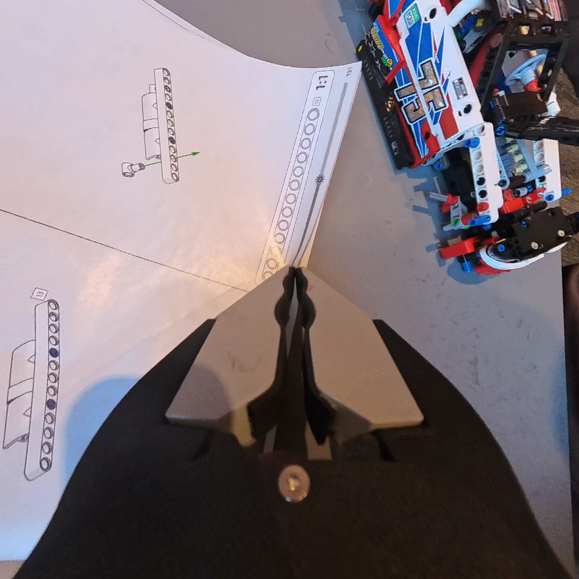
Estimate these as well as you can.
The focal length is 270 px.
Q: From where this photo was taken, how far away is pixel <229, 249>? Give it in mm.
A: 148
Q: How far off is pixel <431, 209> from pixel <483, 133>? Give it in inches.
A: 2.1
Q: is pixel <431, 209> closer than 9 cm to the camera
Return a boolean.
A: False
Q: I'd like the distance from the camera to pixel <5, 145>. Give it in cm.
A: 12.4
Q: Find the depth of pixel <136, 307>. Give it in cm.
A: 12.6
